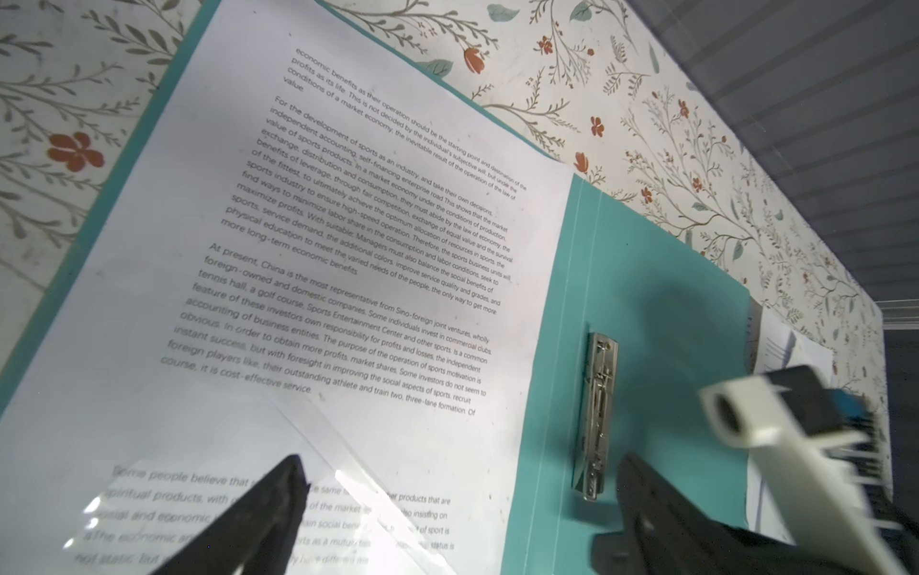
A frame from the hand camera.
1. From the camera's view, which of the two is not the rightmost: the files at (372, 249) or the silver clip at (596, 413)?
The files
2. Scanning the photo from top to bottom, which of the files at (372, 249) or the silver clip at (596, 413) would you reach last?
The silver clip
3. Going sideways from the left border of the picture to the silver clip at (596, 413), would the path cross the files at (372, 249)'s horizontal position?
Yes
